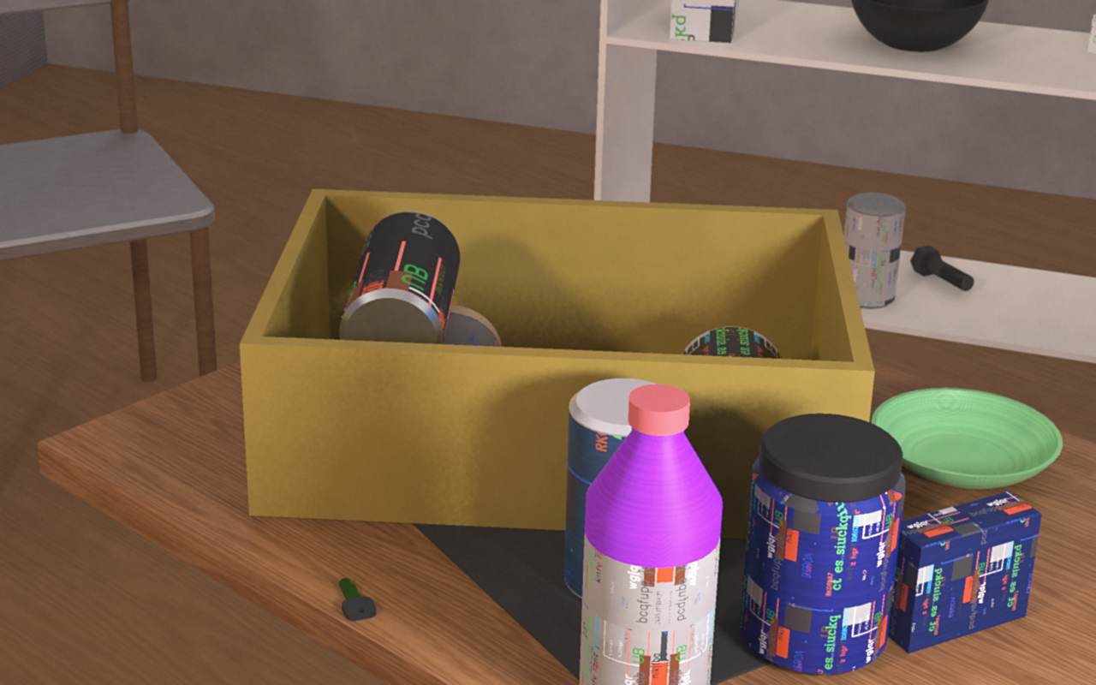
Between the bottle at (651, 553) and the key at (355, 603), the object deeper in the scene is the key.
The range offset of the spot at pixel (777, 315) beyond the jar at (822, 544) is 14.9 in.
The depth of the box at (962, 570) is 41.3 in.
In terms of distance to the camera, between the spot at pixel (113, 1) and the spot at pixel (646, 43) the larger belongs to the spot at pixel (113, 1).
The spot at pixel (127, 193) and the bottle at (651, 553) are 81.4 in apart.
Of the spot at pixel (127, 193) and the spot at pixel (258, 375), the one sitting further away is the spot at pixel (127, 193).
